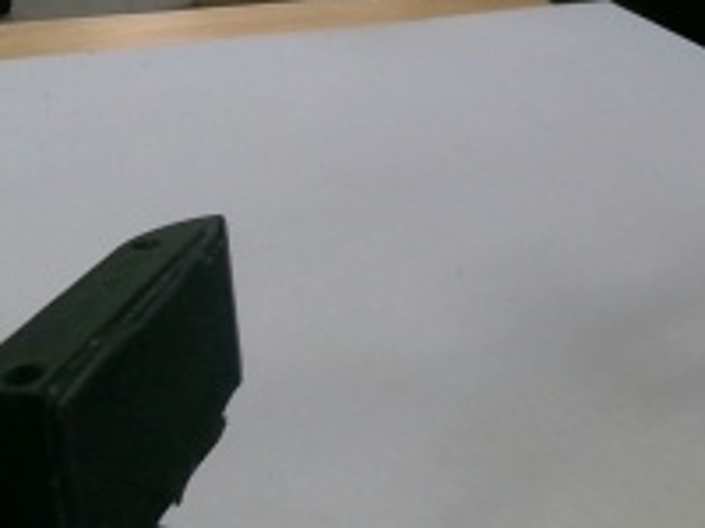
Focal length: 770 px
In this photo, of the surface at (89,491) and the surface at (326,160), the more distant one is the surface at (326,160).
The distance of the surface at (125,378) from the surface at (89,491) is about 1.0cm.
Along the camera's viewing axis, the surface at (125,378) is 7.7cm out.
The distance between the lens and the surface at (636,223) is 32.1cm.
Along the camera's viewing axis, the surface at (428,491) is 20.6cm out.
